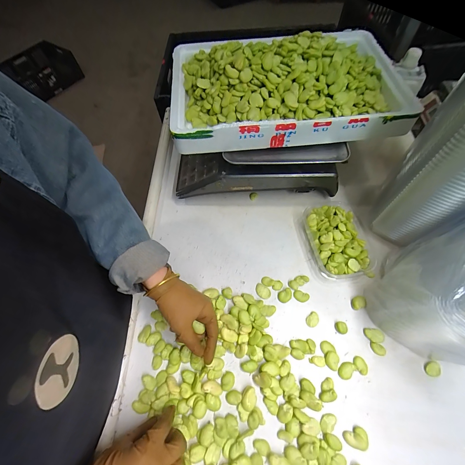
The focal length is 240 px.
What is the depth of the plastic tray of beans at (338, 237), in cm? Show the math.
Edge pixels: (318, 206), (352, 278)
True span ≈ 15.9 cm
Span in the image = sqrt((352 - 318)^2 + (278 - 206)^2) = 80 px
Depth = focal length * true span / span in the image = 240 * 15.9 / 80 = 47.7 cm
